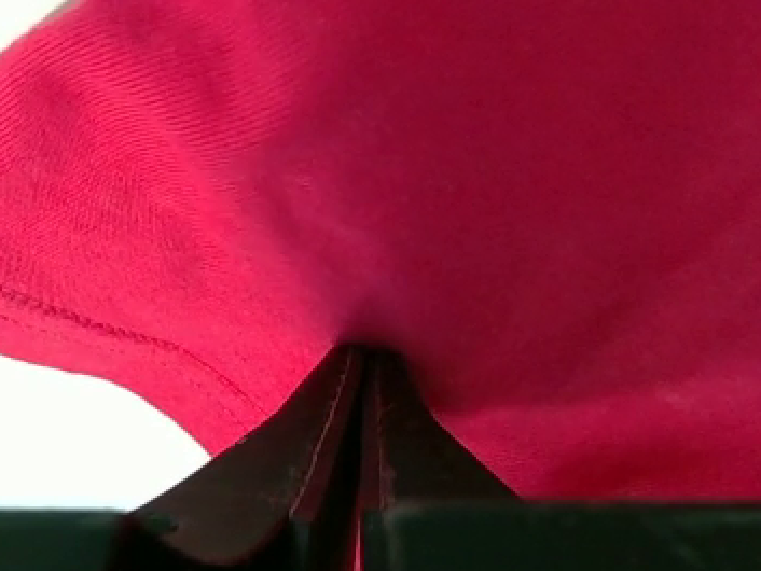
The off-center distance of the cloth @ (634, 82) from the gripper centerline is 1.3 inches right.
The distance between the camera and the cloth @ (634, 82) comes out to 3.7 inches.
